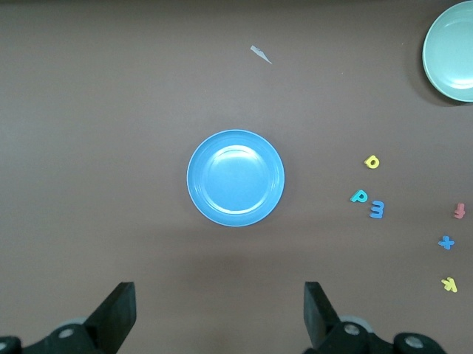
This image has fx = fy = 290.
Input: Please give the horizontal and the vertical move that line up the jaws with the blue plate seen at (235, 169). In inches, please. Leave out the unit. Positive means right and up.
Output: [0.1, 1.8]
Input: Moving forward 7.9 in along where it's aimed, does the hand stay short of the blue plate seen at (235, 169)? Write 1 for yes and 0 for no.
Output: 1
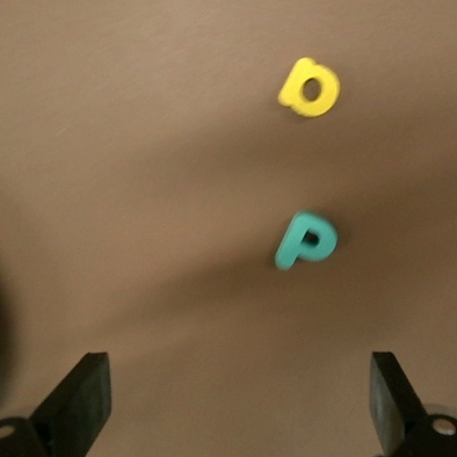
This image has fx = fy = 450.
Input: Please give the horizontal and the vertical move that line up the jaws with the teal letter seen at (310, 239). In inches, please. Leave out the unit. Positive means right and up.
Output: [1.3, 1.2]
Input: Moving forward 1 in along where it's aimed, does the hand stay short of the teal letter seen at (310, 239)? Write 1 for yes and 0 for no.
Output: 1
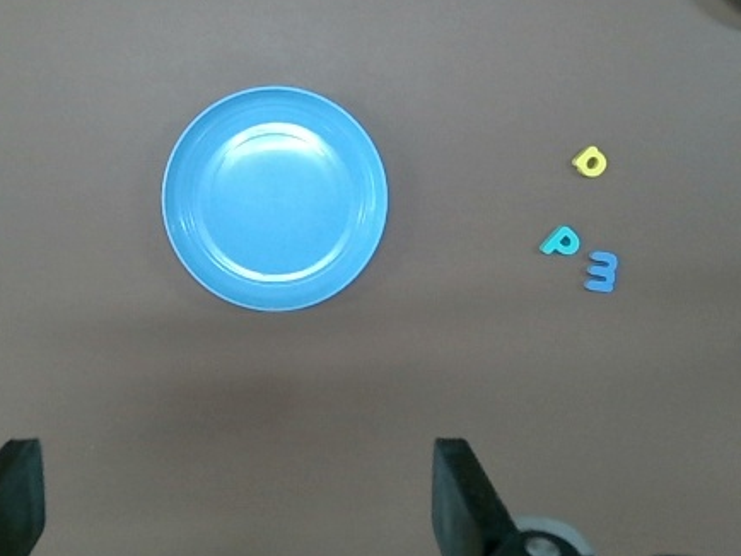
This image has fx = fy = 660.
Input: Please give the horizontal and the vertical move that line up the jaws with the blue plate seen at (274, 183). In inches, please. Leave out the unit. Use signs: + is right and up.
Output: [0.1, 1.7]
Input: Moving forward 10 in along where it's aimed, does the hand stay short of the blue plate seen at (274, 183)? Write 1 for yes and 0 for no.
Output: 1
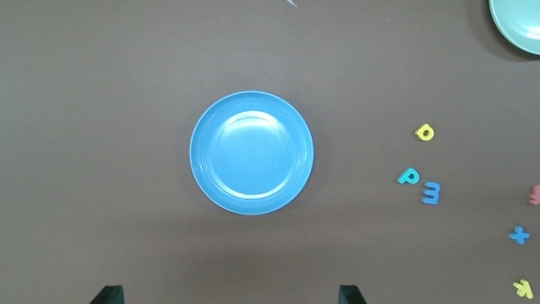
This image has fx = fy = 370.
Input: Please give the horizontal and the vertical move that line up the jaws with the blue plate seen at (251, 142). In inches, please. Leave out the unit. Positive means right and up.
Output: [0.1, 1.8]
Input: Moving forward 40 in along where it's aimed, does the hand stay short of the blue plate seen at (251, 142)? Write 1 for yes and 0 for no.
Output: 0
